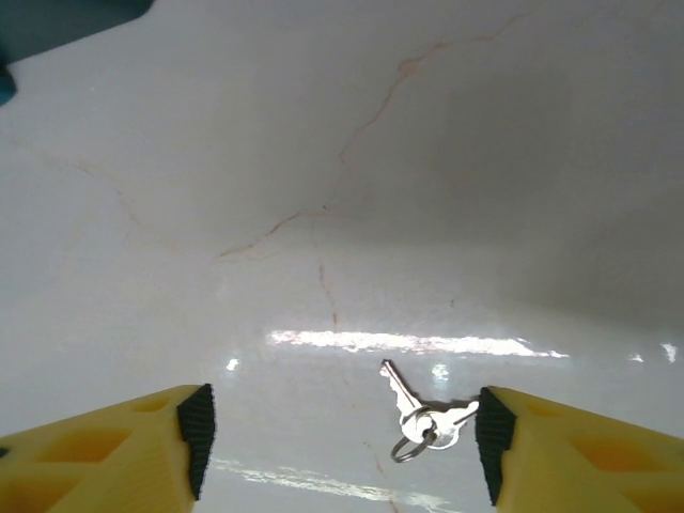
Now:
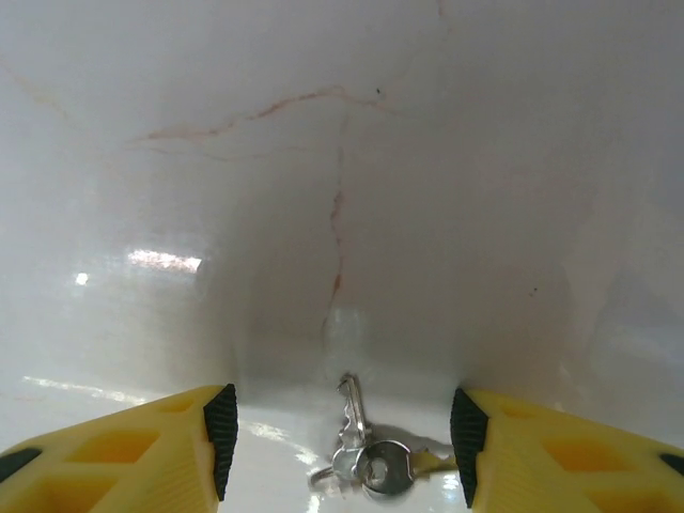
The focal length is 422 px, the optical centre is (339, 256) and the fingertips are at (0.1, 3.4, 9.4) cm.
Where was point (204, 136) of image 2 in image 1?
[246, 249]
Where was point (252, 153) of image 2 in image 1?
[271, 253]
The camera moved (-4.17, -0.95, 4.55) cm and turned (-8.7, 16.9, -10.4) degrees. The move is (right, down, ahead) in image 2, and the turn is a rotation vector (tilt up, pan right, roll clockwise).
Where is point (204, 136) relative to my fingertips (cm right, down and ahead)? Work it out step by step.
Same point in image 1: (246, 249)
Lens distortion: small
Without the rotation = (246, 249) rotated by (8.7, -16.9, 10.4) degrees = (109, 148)
Parallax in x = 109 - 204 = -95 px
Pixels from centre = 109 - 339 = -230 px
Depth = (focal length · move right - pixels from centre · move ahead) / parallax = (422 · (-4.17) - (-230) · 4.55) / (-95) = (-1759.74 - (-1046.5)) / (-95) = -713.24 / (-95) = 7.5 cm
Right of the camera = (x - centre x) · depth / focal length = (204 - 339) · 7.5 / 422 = -2.4 cm
Down from the camera = (y - centre y) · depth / focal length = (136 - 256) · 7.5 / 422 = -2.1 cm
Offset = (right, down, depth) - fingertips = (-2.4, -2.1, 7.5) - (0.1, 3.4, 9.4) = (-2.5, -5.5, -1.9) cm
If I closed now, would that point be between the fingertips? no
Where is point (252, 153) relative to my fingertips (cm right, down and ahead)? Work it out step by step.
Same point in image 1: (271, 253)
Lens distortion: small
Without the rotation = (271, 253) rotated by (8.7, -16.9, 10.4) degrees = (139, 159)
Parallax in x = 139 - 252 = -113 px
Pixels from centre = 139 - 339 = -200 px
Depth = (focal length · move right - pixels from centre · move ahead) / parallax = (422 · (-4.17) - (-200) · 4.55) / (-113) = (-1759.74 - (-910)) / (-113) = -849.74 / (-113) = 7.5 cm
Right of the camera = (x - centre x) · depth / focal length = (252 - 339) · 7.5 / 422 = -1.5 cm
Down from the camera = (y - centre y) · depth / focal length = (153 - 256) · 7.5 / 422 = -1.8 cm
Offset = (right, down, depth) - fingertips = (-1.5, -1.8, 7.5) - (0.1, 3.4, 9.4) = (-1.6, -5.2, -1.9) cm
If I closed now, would that point be between the fingertips? no
